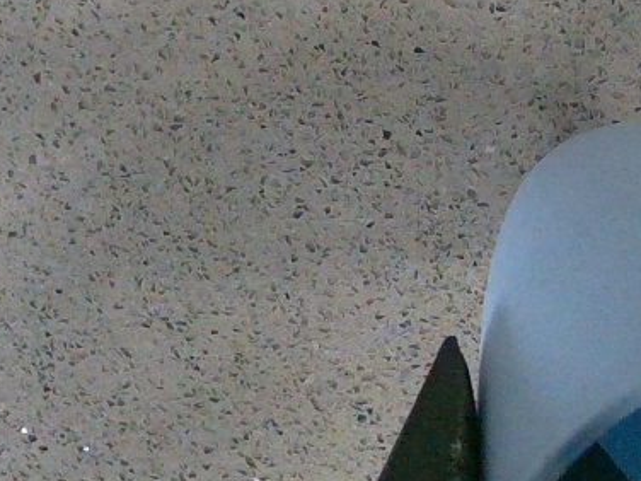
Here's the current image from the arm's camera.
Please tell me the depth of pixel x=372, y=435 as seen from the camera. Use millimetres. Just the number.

215

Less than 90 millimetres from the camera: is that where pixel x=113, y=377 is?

No.

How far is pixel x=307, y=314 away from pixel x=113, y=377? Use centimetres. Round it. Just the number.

7

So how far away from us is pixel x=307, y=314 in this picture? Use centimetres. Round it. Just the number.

21

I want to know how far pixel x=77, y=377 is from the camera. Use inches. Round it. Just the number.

9

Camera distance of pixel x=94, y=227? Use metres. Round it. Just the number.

0.22

